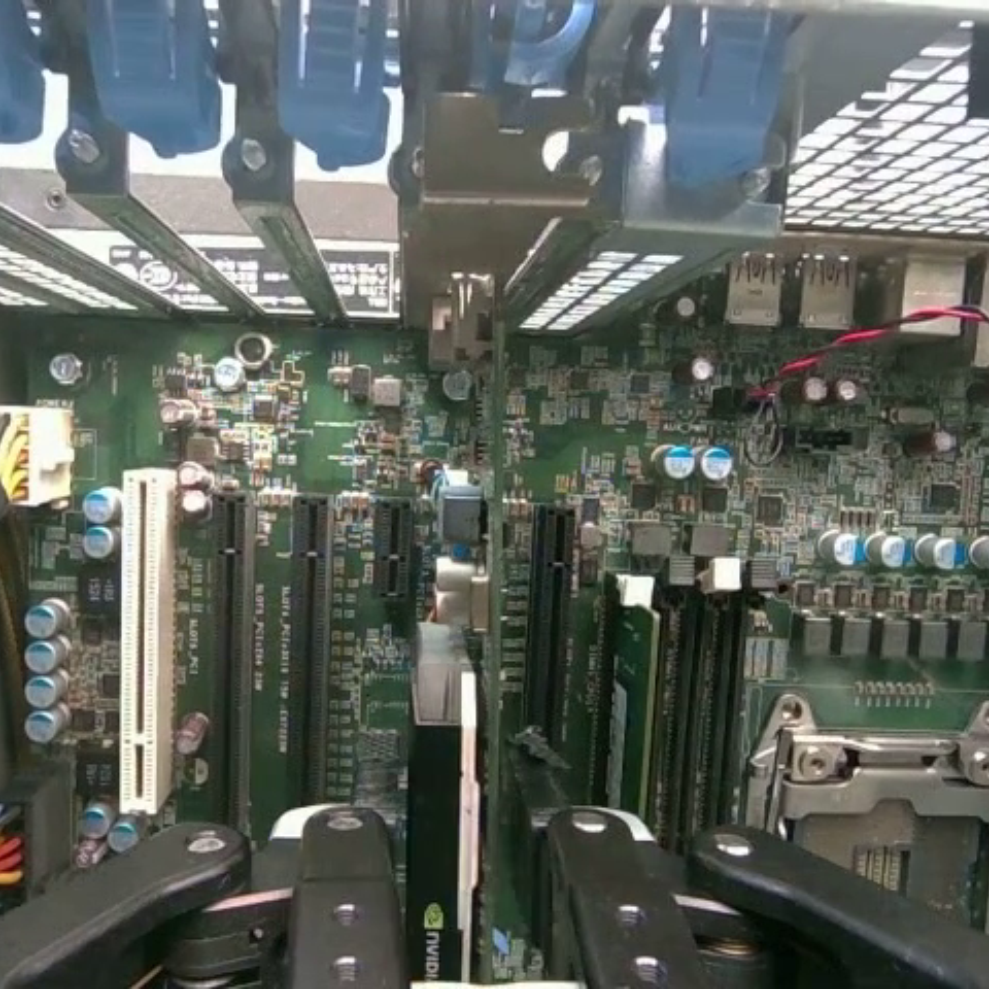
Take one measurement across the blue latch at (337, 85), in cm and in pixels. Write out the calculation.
True size: about 1.1 cm
Edges: (279, 85), (384, 85)
Apparent size = 384 - 279 = 105 px
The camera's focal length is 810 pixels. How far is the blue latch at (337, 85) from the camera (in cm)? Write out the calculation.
Distance from the camera = focal length * true size / apparent size = 810 * 1.1 / 105 = 8.5 cm
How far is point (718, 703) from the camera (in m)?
0.21
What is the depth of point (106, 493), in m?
0.20
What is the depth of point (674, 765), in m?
0.21
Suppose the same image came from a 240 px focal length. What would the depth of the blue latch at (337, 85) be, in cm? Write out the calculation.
Distance from the camera = focal length * true size / apparent size = 240 * 1.1 / 105 = 2.5 cm
